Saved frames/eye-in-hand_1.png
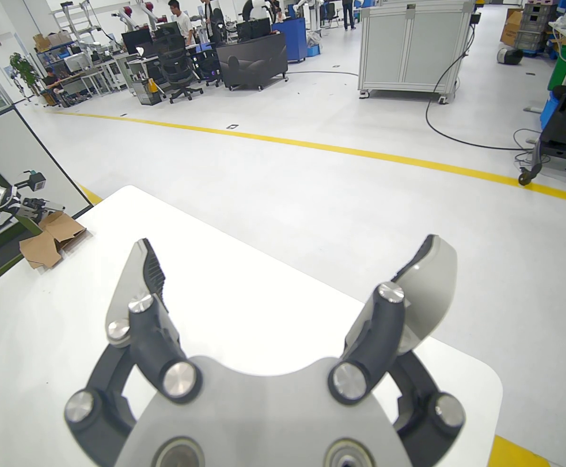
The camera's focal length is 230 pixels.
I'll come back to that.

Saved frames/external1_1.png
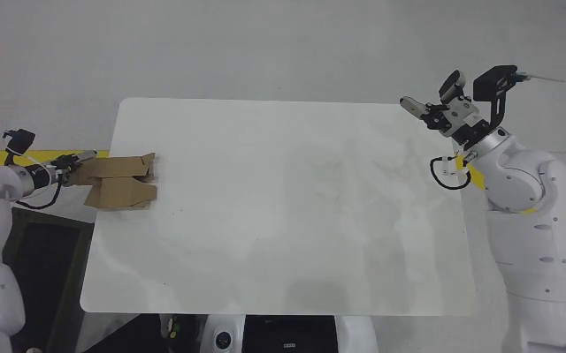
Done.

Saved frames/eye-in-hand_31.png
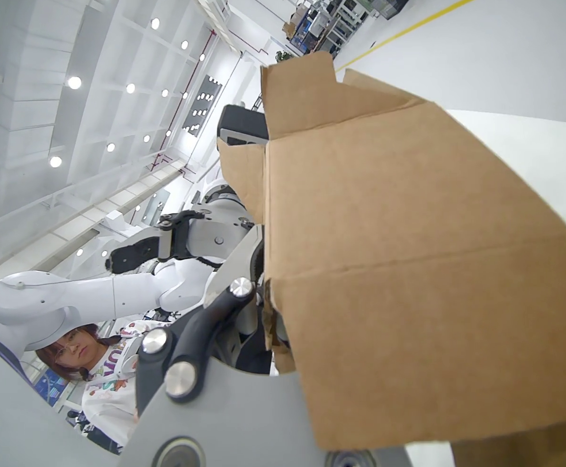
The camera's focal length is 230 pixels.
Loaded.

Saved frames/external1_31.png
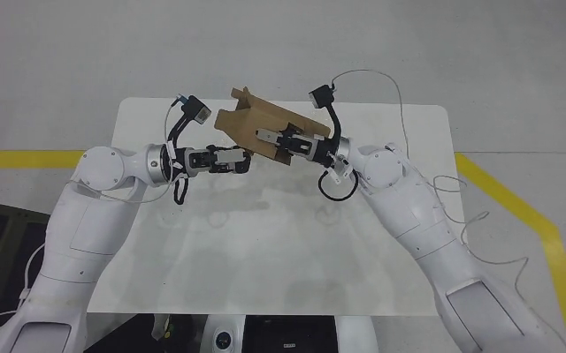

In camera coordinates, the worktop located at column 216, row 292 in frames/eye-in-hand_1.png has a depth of 0.426 m.
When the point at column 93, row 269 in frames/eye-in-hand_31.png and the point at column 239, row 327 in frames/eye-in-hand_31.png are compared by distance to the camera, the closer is the point at column 239, row 327 in frames/eye-in-hand_31.png.
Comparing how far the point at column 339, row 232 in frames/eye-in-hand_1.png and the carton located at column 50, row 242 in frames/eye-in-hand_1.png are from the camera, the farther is the point at column 339, row 232 in frames/eye-in-hand_1.png.
